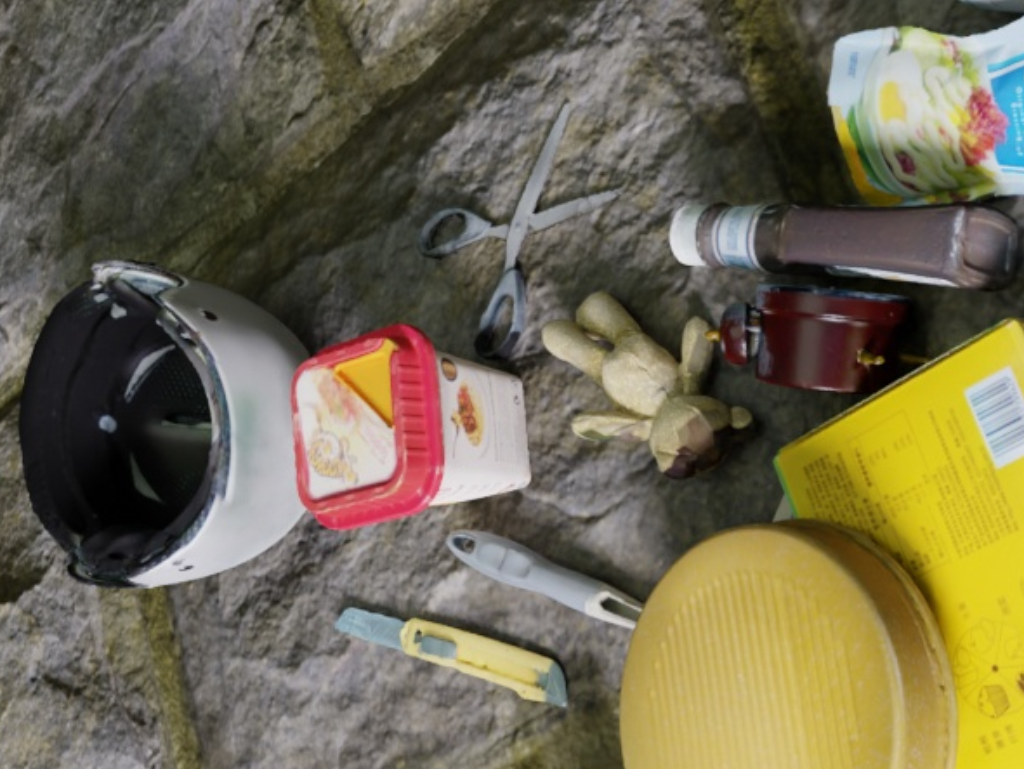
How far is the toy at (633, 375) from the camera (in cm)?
94.9
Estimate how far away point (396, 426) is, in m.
0.950
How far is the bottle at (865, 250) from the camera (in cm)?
85.9
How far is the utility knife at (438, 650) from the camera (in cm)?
105.4
